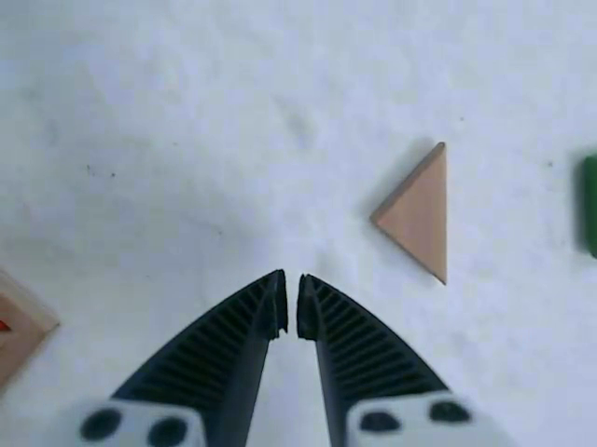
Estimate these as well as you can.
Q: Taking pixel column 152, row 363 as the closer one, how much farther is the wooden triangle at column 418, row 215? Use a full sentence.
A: The front-to-back separation from pixel column 152, row 363 back to the wooden triangle at column 418, row 215 is 0.049 m.
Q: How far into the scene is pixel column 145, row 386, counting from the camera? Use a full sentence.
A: From the lens, pixel column 145, row 386 is about 0.085 m away.
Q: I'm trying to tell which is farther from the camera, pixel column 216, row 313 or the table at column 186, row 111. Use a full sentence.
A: Of the two, pixel column 216, row 313 and the table at column 186, row 111, the farther is the table at column 186, row 111.
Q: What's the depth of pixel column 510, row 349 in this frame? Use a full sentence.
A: Pixel column 510, row 349 appears at a camera distance of 0.155 m.
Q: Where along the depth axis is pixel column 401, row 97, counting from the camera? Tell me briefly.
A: Pixel column 401, row 97 sits 0.137 m from the camera.
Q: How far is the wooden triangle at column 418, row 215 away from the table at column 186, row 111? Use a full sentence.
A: The direct distance between the wooden triangle at column 418, row 215 and the table at column 186, row 111 works out to 0.085 m.
